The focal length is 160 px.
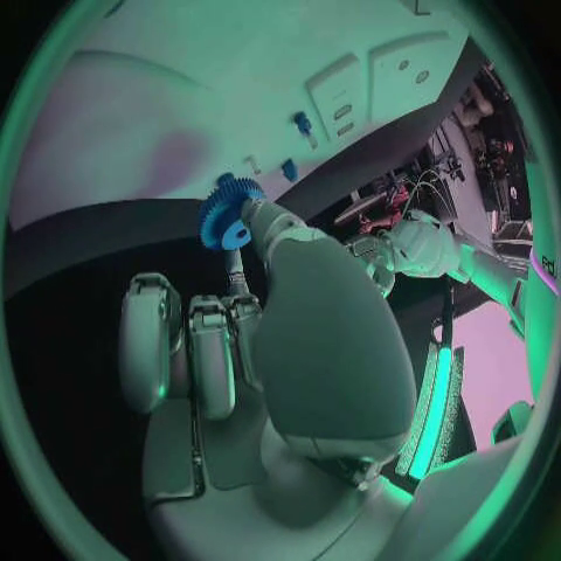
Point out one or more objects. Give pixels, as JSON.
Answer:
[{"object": "gear", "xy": [228, 213]}]

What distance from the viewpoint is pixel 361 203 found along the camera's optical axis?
1.331 m

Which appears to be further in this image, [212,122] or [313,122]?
[313,122]

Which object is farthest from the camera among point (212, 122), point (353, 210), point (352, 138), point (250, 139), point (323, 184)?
point (353, 210)

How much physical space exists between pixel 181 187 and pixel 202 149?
5.1cm

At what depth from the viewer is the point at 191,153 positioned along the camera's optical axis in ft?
0.384

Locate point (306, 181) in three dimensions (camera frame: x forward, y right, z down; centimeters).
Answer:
(31.0, 6.5, -16.8)

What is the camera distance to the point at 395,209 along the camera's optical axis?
4.176ft

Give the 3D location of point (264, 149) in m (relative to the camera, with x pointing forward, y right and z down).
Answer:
(0.164, -0.014, -0.125)

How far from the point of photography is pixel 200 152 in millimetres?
122

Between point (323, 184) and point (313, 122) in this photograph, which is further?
point (323, 184)

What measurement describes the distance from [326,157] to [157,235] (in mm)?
311

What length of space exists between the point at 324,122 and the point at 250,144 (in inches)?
3.51

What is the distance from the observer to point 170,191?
14.3 centimetres

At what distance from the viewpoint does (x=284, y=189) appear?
0.304 meters

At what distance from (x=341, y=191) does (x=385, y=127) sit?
0.307m

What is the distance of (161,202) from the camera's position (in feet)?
0.525

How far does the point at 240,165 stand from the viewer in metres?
0.172
